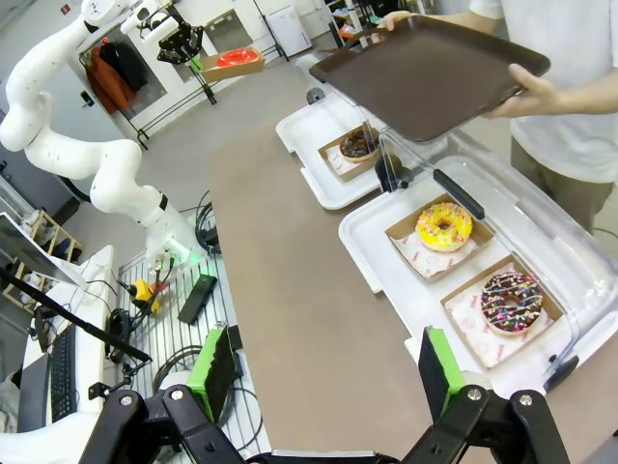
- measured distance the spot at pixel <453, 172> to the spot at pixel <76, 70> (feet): 14.0
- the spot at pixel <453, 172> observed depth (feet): 2.1
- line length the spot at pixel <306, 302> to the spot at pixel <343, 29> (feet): 11.5
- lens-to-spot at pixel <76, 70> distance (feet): 10.1
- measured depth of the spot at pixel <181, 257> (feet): 3.4
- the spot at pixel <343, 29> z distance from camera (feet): 10.6
